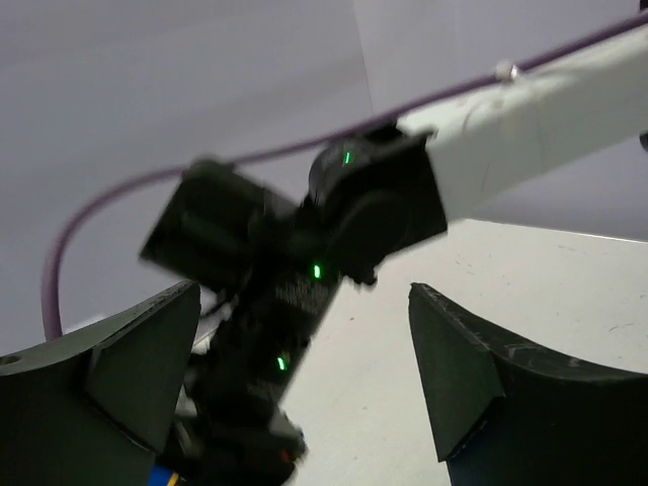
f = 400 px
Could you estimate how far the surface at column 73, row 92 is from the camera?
0.573 m
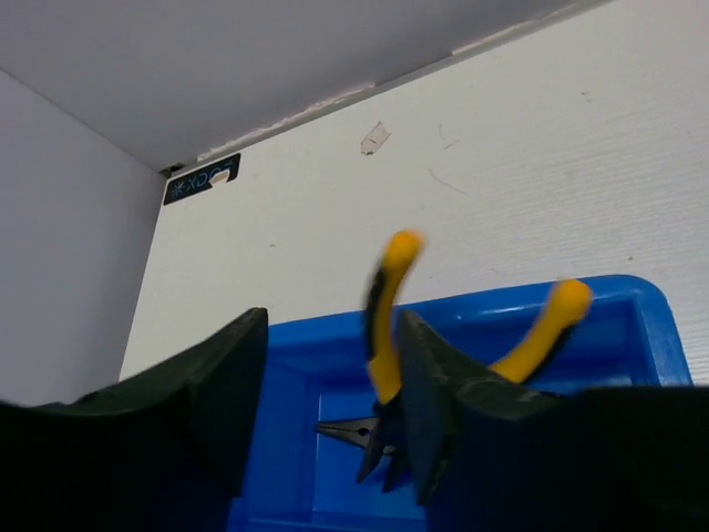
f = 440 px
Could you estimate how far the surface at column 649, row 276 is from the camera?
0.222 m
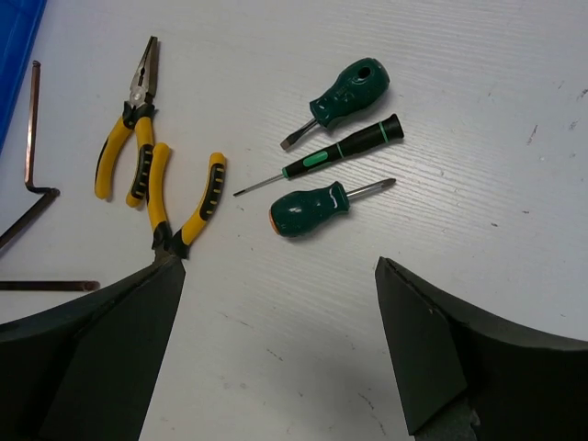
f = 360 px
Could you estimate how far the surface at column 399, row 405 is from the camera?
0.266 m
